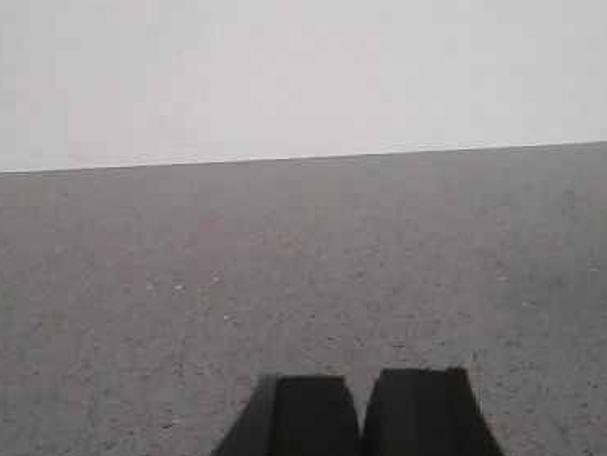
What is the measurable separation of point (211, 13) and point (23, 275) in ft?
0.93

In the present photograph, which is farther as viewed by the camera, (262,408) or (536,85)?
(536,85)

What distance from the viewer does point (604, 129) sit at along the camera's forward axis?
2.310 ft

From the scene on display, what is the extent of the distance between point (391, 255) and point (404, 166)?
0.626 feet

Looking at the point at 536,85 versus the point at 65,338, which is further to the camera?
the point at 536,85

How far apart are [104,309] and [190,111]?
11.55 inches

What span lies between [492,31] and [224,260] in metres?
0.33

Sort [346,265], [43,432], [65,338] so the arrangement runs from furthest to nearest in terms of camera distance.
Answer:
[346,265], [65,338], [43,432]

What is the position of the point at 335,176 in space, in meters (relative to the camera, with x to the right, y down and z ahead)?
(0.026, -0.043, 0.660)

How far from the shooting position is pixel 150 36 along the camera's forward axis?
2.263ft

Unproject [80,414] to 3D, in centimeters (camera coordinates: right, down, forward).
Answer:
(-9.7, 8.1, 36.0)

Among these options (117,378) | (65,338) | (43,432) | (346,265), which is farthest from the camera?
(346,265)

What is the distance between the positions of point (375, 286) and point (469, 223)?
11.6cm

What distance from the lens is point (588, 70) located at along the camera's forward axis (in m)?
0.69

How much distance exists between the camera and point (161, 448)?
13.04 inches

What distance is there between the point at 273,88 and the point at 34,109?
20.6cm

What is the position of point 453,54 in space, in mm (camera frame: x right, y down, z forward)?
(129, -150, 686)

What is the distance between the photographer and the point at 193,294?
0.47 m

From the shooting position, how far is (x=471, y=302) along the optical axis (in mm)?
429

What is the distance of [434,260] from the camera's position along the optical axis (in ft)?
1.59

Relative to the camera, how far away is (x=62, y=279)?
505 mm

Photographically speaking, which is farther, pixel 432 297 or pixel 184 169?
pixel 184 169

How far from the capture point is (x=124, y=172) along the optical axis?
705 mm
